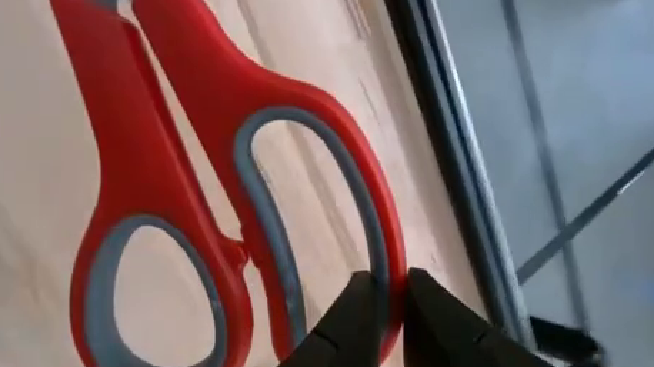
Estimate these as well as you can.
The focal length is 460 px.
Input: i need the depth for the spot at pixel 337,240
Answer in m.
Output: 0.289
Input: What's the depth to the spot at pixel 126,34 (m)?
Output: 0.098
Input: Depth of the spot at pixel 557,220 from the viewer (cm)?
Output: 201.4
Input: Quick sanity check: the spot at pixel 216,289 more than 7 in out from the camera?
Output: no
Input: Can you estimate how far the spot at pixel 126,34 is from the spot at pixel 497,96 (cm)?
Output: 180.7
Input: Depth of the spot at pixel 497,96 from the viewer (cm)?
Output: 174.4
